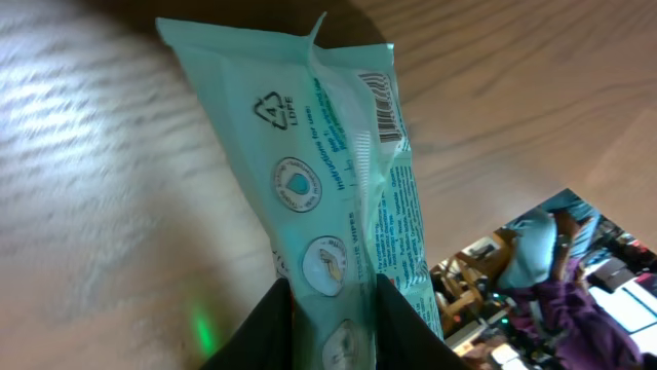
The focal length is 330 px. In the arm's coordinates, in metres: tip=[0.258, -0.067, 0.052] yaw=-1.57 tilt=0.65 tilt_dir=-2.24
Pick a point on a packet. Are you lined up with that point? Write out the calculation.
Packet: pixel (300, 99)
Spot straight below the gripper: (240, 166)
Gap right in the image ≈ 0.010 m
Gap up in the image ≈ 0.048 m
Image right, in the arm's axes = (cos(yaw), sin(yaw)) = (cos(-1.57), sin(-1.57)) = (0.001, -1.000)
Image up, in the arm's axes = (-sin(yaw), cos(yaw)) = (1.000, 0.001)
Move = gap right × image right + gap up × image up = 0.010 × (0.001, -1.000) + 0.048 × (1.000, 0.001) = (0.048, -0.010) m
Target = tip + move = (0.258, -0.067) + (0.048, -0.010) = (0.306, -0.077) m
Distance to move = √(0.048² + (-0.010)²) = 0.049 m
Lined up (within 0.02 m)? 0.049 ≥ 0.02, so no
